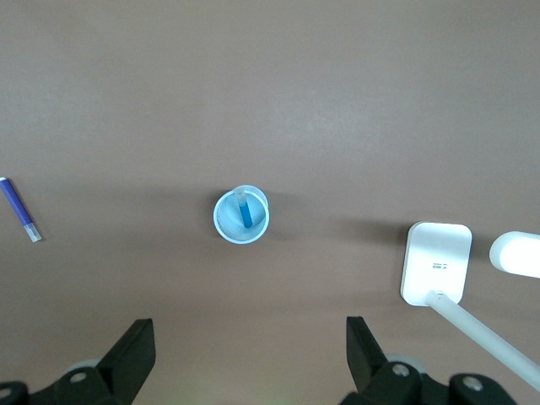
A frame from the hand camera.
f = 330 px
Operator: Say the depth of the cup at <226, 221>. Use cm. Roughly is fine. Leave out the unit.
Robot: 59
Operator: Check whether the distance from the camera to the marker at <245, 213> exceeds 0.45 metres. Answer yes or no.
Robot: yes
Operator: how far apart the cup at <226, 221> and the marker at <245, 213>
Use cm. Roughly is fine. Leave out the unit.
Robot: 4
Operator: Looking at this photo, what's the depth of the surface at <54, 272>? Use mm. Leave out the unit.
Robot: 640
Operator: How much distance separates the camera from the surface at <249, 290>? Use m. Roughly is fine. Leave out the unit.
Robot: 0.64
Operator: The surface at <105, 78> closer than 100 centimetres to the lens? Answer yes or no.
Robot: yes
